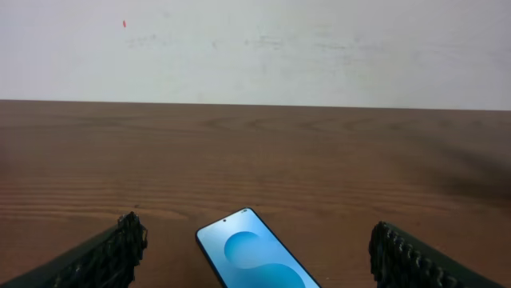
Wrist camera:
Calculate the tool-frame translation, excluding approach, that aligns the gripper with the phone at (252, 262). left: 0.4 cm / down: 14.9 cm
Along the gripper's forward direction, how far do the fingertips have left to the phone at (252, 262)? approximately 11.1 cm
